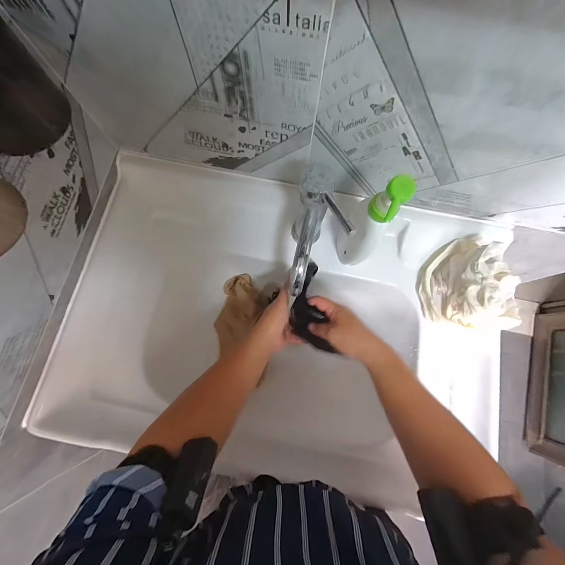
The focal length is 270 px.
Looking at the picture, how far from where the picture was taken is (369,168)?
396 millimetres

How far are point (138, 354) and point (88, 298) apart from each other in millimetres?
127

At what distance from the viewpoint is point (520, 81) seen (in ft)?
0.803

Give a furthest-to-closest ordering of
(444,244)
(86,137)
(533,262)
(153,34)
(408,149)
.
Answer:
1. (533,262)
2. (444,244)
3. (86,137)
4. (408,149)
5. (153,34)

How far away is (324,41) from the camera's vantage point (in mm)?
247

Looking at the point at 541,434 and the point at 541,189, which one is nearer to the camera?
the point at 541,189

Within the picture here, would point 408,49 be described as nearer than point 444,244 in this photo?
Yes

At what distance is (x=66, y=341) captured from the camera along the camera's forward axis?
435mm

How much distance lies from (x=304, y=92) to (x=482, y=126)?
0.662 feet

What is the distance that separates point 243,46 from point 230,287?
390 millimetres

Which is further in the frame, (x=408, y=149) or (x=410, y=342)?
(x=410, y=342)

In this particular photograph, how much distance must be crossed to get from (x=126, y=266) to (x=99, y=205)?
112mm

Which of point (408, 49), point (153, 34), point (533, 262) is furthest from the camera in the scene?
point (533, 262)

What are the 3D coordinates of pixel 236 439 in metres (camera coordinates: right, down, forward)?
(-0.089, 0.304, 0.515)

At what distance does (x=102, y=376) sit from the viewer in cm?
44.1

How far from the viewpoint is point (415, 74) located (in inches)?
10.20

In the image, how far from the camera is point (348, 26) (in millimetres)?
232

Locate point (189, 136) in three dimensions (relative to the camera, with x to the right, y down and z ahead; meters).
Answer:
(-0.142, -0.224, 0.409)

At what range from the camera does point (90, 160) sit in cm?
42.4

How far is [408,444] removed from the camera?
1.055 ft

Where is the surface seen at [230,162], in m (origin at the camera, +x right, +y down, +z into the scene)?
(-0.087, -0.203, 0.449)

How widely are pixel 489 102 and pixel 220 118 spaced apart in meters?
0.311

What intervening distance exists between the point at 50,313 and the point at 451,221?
0.675m
